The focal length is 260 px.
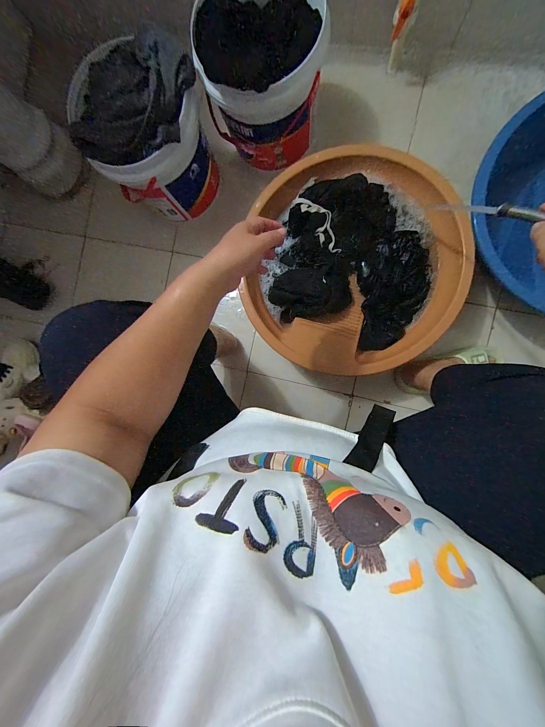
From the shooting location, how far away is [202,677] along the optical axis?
12.5 cm

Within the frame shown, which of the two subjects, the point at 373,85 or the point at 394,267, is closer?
the point at 394,267

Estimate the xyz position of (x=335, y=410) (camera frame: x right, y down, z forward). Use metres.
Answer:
(0.176, 0.132, 0.734)

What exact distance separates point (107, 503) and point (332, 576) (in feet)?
0.558

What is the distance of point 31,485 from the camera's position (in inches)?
7.05

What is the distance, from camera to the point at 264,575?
0.504ft

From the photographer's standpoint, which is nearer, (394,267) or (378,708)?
(378,708)

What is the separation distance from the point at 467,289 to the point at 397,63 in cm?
65.6

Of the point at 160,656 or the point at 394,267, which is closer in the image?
the point at 160,656

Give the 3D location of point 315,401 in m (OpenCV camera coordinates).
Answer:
(0.121, 0.108, 0.740)

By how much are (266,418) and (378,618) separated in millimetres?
226

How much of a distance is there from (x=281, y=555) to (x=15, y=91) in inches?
35.17

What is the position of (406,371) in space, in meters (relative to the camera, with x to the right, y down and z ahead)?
(0.357, 0.023, 0.705)

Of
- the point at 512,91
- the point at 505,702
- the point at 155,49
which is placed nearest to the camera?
the point at 505,702

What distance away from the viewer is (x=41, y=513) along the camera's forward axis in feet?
0.536

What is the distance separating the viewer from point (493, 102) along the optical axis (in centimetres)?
67.4

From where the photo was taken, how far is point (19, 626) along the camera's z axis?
118 mm

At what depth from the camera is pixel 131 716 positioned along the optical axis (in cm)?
11.6

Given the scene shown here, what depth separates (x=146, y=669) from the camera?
0.413ft

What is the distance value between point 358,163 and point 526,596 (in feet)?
2.457

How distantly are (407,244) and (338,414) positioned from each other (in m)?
0.450

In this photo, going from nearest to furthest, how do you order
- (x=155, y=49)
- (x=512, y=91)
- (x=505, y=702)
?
1. (x=505, y=702)
2. (x=155, y=49)
3. (x=512, y=91)

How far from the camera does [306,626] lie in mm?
146
